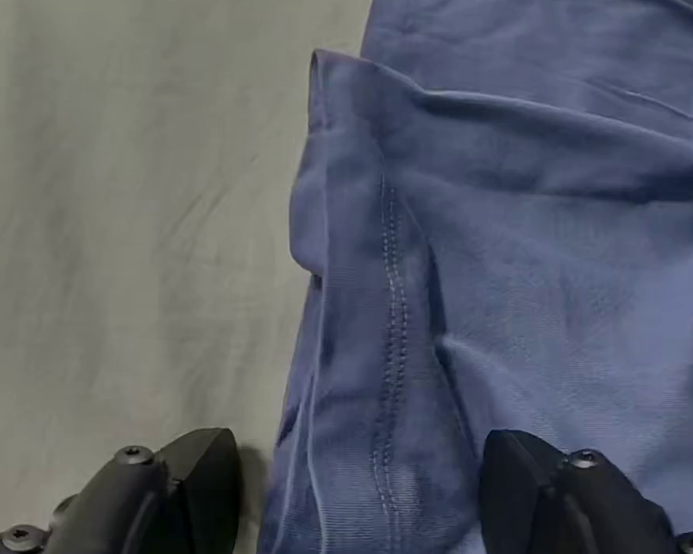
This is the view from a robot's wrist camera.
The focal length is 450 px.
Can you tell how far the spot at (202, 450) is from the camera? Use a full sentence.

The picture puts the spot at (202, 450) at a depth of 10.5 centimeters.

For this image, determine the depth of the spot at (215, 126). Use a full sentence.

Relative to the camera, the spot at (215, 126) sits at a depth of 14.6 centimeters.

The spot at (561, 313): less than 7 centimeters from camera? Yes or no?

no

